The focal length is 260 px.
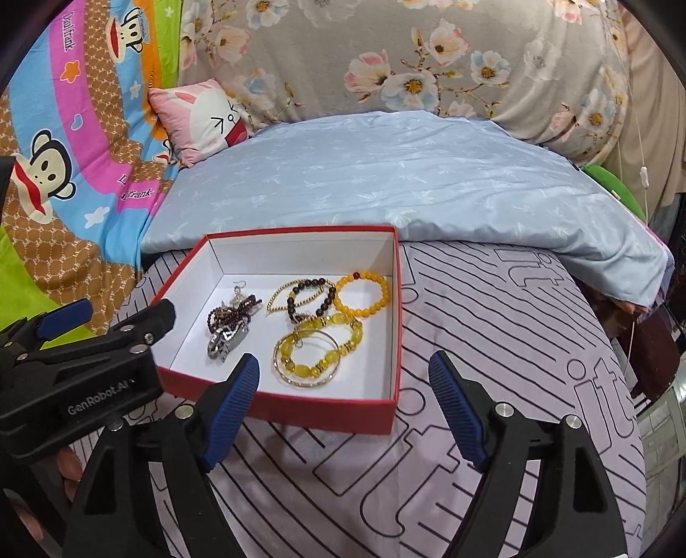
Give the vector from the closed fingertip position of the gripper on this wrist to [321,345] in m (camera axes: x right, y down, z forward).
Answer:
(-0.022, 0.015, 0.109)

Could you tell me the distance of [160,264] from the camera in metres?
0.37

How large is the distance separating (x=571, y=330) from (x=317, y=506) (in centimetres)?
29.7

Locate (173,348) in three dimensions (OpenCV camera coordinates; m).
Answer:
(-0.182, 0.064, 0.236)

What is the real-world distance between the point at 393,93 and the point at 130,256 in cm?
100.4

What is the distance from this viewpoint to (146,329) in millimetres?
99

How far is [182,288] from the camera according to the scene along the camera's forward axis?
0.834 ft

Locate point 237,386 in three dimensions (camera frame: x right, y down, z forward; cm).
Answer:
(-4.0, 3.7, 9.0)

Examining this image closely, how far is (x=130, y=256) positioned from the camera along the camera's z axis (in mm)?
360

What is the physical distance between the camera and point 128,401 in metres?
0.07

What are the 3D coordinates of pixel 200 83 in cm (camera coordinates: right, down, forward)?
(-57.1, -81.0, 69.5)

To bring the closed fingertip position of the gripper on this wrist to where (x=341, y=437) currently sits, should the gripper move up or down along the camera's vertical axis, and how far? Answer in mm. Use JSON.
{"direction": "down", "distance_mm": 74}

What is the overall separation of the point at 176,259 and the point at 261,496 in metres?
0.38

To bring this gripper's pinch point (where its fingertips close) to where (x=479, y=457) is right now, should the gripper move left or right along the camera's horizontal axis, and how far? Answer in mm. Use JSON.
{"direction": "right", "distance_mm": 39}

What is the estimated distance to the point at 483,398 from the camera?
0.08 m

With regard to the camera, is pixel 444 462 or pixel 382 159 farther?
pixel 382 159

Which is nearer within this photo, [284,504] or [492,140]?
[284,504]

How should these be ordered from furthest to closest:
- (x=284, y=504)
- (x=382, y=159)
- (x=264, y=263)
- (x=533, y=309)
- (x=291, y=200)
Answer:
(x=382, y=159) → (x=291, y=200) → (x=264, y=263) → (x=533, y=309) → (x=284, y=504)

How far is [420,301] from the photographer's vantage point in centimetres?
26.8

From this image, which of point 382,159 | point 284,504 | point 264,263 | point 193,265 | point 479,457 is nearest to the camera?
point 479,457

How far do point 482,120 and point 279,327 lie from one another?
3.579ft

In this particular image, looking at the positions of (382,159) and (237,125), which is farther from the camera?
(237,125)

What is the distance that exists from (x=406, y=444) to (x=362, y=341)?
0.10m

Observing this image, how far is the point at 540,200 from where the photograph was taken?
37.7cm

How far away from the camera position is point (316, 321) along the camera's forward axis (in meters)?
0.25

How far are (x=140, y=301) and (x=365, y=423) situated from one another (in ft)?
1.17

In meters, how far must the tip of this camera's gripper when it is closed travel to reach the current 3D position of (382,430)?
0.08
